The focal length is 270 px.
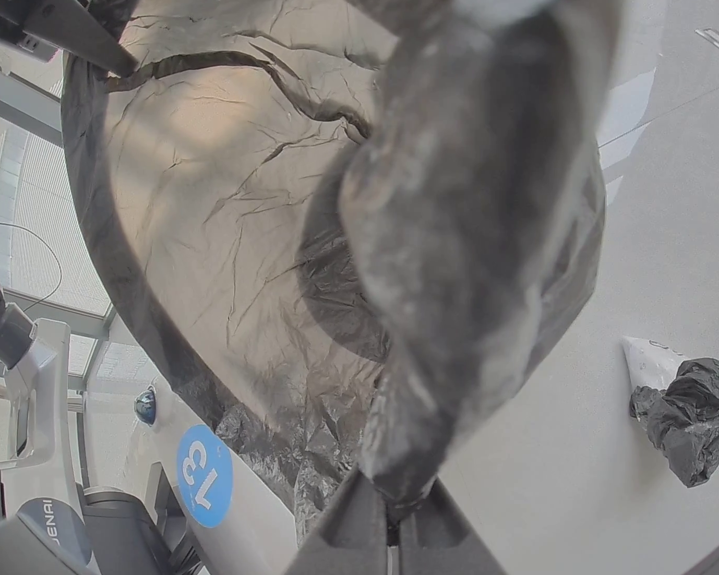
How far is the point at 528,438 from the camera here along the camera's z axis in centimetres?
27.3

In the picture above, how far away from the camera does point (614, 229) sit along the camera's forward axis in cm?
27.5

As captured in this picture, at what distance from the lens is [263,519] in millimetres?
167

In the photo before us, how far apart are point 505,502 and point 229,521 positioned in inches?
12.89

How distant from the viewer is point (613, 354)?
24.3cm

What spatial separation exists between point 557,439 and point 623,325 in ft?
0.553

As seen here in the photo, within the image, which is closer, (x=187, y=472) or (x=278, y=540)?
(x=278, y=540)

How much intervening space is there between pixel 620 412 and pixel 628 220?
26.3 cm

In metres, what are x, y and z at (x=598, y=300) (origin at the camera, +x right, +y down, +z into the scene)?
(0.308, 0.013, 0.270)

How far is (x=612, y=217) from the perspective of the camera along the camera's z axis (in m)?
0.280

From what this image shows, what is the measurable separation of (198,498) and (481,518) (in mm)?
347

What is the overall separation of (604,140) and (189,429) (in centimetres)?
69.6

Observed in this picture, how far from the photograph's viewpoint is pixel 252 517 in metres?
0.169

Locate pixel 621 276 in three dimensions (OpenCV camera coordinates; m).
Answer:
(0.341, -0.020, 0.259)

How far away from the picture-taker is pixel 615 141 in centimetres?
29.3

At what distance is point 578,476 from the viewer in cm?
22.1

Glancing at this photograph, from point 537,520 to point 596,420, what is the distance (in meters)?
0.154

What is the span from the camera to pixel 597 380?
247 mm

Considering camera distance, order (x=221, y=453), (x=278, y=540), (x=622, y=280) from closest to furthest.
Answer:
(x=278, y=540) < (x=221, y=453) < (x=622, y=280)

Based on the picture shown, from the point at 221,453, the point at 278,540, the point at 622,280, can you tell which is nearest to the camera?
the point at 278,540

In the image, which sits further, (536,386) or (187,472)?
(536,386)

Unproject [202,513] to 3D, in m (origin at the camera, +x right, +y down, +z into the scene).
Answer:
(-0.153, 0.206, 0.185)

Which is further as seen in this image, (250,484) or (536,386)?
(536,386)
